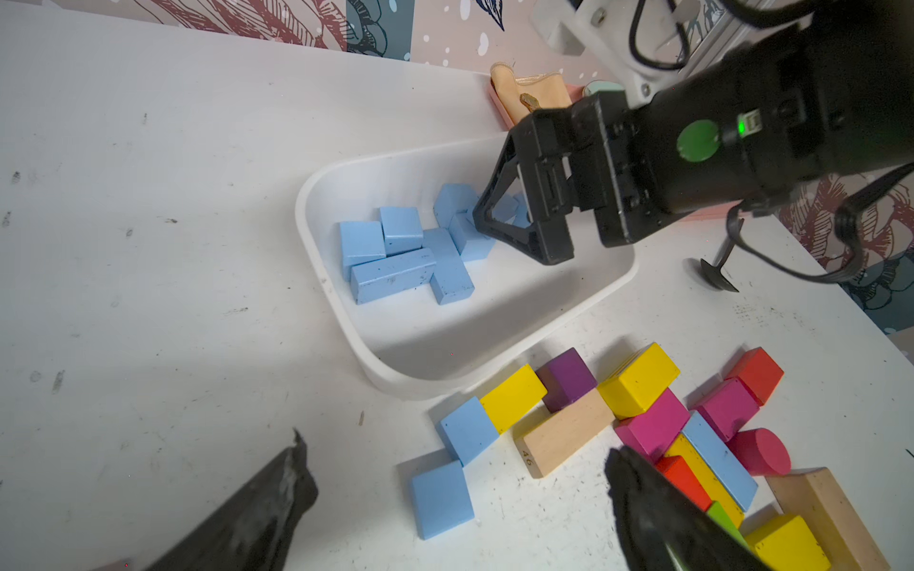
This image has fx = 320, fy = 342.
A vertical line sweeps across the photo from left to right. Which does it reach last, the yellow block near (512, 398) or the pink block near (652, 427)?
the pink block
Of the yellow block near (512, 398) and the yellow bar near (692, 459), how many sit further right in the photo than the yellow bar near (692, 459): none or one?
none
If you stood behind the camera looking the way it points, which hand would be on the side of the yellow bar near (692, 459): left or right?
right
If the left side of the image is trimmed away right up to the gripper, is the pink block near (652, 427) removed?
no
